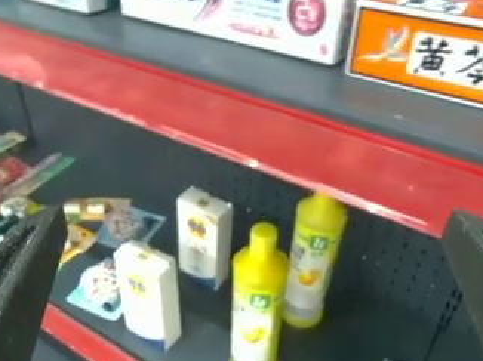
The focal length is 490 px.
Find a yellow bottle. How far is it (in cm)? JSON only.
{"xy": [261, 262], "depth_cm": 49.3}
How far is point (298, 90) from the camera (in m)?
0.30
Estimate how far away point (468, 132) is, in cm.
26.1
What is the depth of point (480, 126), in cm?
26.7
